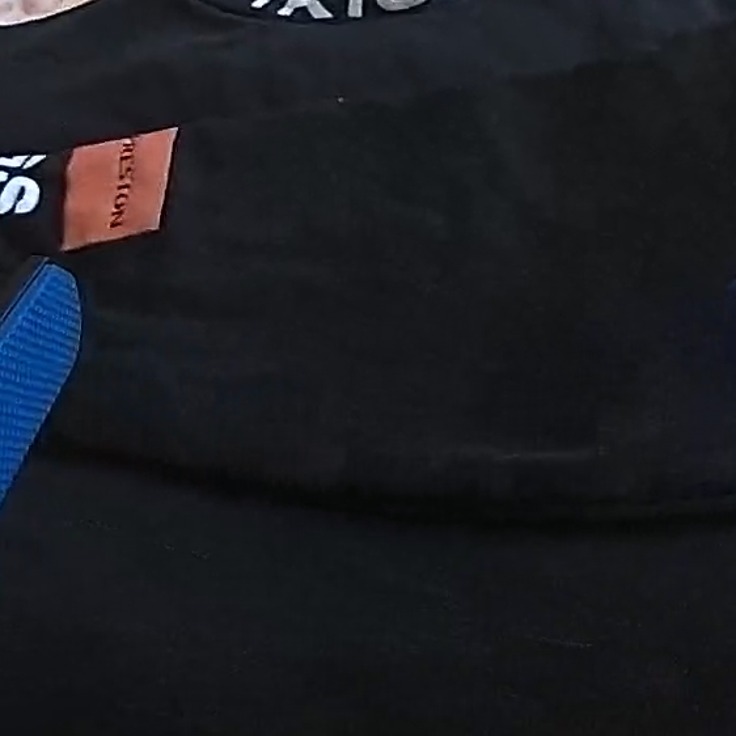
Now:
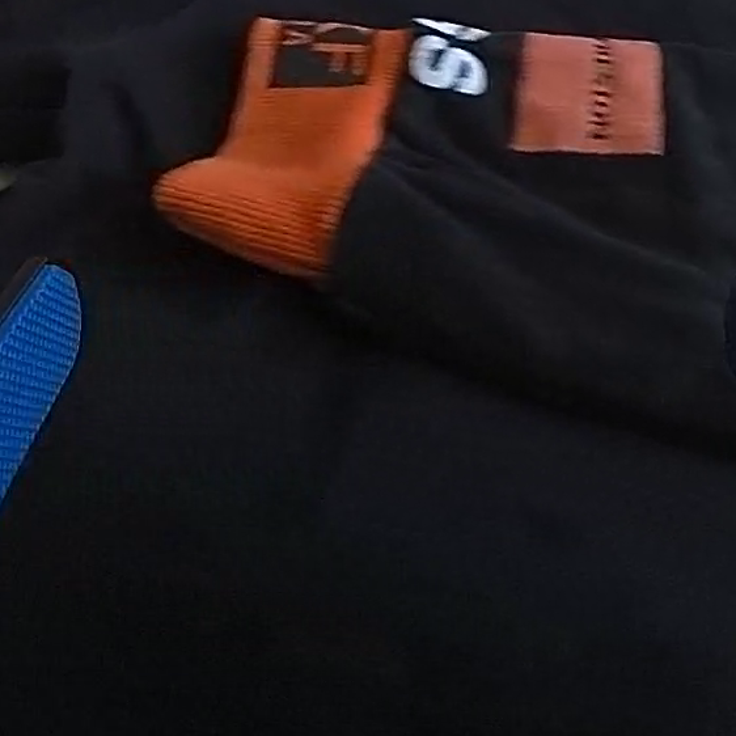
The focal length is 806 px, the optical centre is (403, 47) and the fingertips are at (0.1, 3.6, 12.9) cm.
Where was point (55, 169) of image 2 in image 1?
out of view
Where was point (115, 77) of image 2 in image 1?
out of view
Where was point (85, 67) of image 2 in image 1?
out of view
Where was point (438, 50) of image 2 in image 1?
[1, 182]
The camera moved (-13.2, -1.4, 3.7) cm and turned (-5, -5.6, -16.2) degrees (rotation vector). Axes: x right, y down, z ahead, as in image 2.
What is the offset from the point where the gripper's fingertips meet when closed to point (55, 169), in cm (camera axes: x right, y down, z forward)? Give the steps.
Match in image 1: out of view, so can't triangulate
Estimated depth: about 20.2 cm
Right of the camera: about -9.4 cm
Down from the camera: about 3.3 cm
From the fingertips = (right, down, depth) - fingertips = (-9.4, 3.3, 20.2) - (0.1, 3.6, 12.9) = (-9.5, -0.3, 7.3) cm
Between the fingers? no
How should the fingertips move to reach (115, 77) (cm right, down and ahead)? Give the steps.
Match in image 1: out of view, so can't triangulate
Estimated depth: about 23.0 cm
Right of the camera: about -8.6 cm
Down from the camera: about 0.9 cm
From the fingertips = (right, down, depth) - fingertips = (-8.6, 0.9, 23.0) - (0.1, 3.6, 12.9) = (-8.7, -2.7, 10.1) cm
Between the fingers? no
